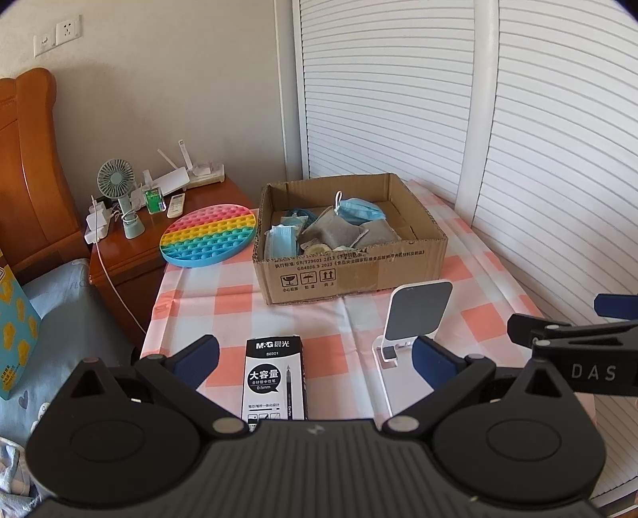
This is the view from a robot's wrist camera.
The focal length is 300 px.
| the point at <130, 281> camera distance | 24.8 in |
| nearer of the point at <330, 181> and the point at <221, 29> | the point at <330, 181> |
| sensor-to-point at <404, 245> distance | 14.2 in |
